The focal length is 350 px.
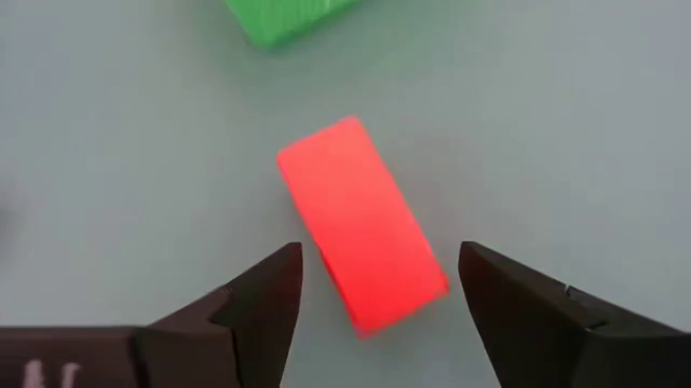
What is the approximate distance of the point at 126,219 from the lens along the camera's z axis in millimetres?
136

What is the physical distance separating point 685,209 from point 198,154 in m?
0.19

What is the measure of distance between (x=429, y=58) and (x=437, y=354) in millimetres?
121

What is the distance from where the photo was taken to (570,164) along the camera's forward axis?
13.9 centimetres

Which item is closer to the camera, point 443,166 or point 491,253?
point 491,253

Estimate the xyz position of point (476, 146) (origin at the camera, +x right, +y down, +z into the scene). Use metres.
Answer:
(0.053, -0.020, 0.142)

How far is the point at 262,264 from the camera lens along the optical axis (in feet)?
0.28

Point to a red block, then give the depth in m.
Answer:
(362, 220), 0.103 m

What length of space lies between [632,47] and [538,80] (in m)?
0.05

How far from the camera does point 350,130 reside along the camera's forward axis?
0.11 meters

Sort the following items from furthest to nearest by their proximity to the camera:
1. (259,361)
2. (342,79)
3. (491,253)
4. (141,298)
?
1. (342,79)
2. (141,298)
3. (491,253)
4. (259,361)

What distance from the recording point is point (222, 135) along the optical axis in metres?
0.15

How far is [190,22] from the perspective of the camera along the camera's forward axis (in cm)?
16.3

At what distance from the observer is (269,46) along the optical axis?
0.15 meters

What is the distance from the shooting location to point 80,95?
154 millimetres

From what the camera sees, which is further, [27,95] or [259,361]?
[27,95]

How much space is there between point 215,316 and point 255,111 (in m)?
0.11

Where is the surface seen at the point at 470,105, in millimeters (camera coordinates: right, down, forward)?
(52, -39, 148)
